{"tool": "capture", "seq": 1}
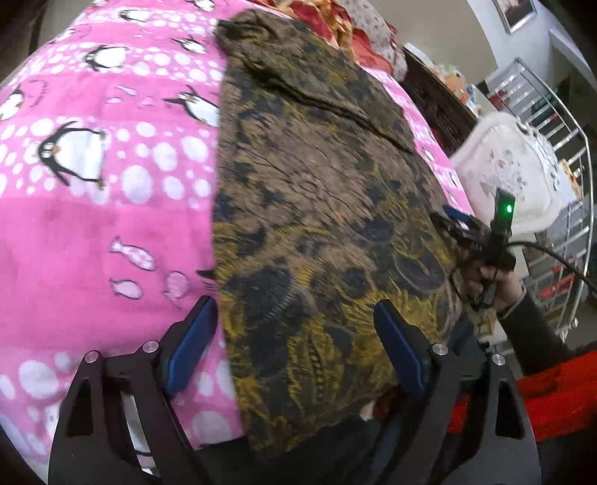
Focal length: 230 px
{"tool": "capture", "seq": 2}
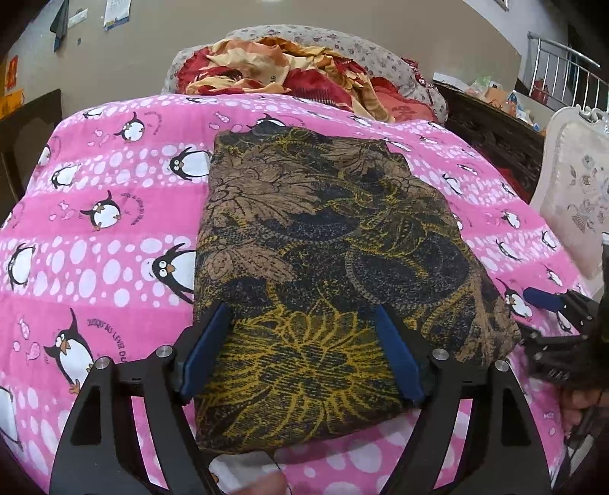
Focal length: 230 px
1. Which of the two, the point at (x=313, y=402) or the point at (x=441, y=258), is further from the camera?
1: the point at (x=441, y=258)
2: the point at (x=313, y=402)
1
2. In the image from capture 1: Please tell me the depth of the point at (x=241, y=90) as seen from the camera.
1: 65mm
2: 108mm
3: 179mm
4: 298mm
3
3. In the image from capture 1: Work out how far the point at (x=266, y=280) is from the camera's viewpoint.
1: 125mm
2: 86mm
1
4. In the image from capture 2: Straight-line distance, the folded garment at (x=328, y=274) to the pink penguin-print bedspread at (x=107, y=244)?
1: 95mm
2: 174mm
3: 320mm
2
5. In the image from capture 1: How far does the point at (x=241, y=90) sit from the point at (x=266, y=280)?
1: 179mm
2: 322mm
1
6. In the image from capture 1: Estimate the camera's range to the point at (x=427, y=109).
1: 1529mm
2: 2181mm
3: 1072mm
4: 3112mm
3
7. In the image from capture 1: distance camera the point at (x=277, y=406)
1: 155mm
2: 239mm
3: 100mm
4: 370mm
3
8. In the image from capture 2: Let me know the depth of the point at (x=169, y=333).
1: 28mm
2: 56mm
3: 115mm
3
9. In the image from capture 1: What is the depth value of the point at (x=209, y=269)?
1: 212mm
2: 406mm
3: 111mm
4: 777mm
3
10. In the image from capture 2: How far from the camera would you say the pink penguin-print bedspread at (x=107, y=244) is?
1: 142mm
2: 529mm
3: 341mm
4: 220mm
1
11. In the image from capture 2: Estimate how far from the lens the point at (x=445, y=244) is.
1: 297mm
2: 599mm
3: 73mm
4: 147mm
4
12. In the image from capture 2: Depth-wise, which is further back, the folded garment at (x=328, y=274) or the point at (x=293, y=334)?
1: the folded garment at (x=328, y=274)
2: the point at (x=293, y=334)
1
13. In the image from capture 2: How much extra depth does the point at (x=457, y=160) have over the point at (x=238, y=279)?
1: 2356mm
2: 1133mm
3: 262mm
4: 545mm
3
